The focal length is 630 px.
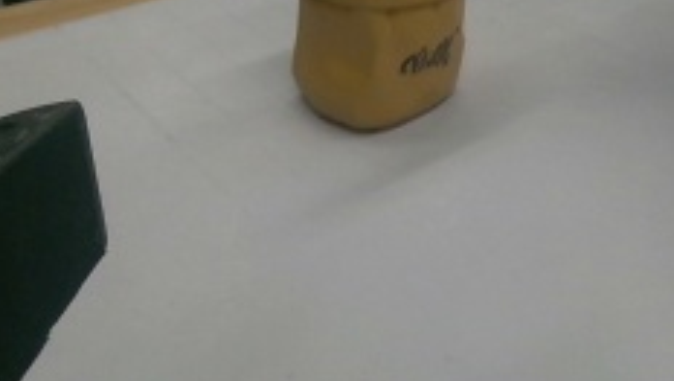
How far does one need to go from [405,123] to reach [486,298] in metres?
0.11

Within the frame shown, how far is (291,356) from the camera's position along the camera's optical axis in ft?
0.66

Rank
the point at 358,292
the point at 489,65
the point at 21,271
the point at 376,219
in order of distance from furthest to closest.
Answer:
the point at 489,65
the point at 376,219
the point at 358,292
the point at 21,271

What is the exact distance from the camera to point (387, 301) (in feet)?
0.71

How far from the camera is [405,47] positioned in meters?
0.27

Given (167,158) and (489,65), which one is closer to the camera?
(167,158)

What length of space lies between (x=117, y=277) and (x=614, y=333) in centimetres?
17.0

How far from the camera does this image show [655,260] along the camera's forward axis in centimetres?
22.7

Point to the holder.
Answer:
(382, 36)

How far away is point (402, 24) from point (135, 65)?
161 millimetres

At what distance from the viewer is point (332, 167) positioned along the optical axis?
27.4cm

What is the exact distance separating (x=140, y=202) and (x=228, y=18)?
17.4cm

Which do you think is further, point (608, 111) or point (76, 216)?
point (608, 111)

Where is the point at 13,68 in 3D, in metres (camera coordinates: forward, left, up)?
(0.346, 0.174, 0.066)

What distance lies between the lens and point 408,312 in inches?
8.35

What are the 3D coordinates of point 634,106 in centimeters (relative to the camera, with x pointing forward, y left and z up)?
(30.8, -15.1, 4.3)

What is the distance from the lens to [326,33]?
0.893ft

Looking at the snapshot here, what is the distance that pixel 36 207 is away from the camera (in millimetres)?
77
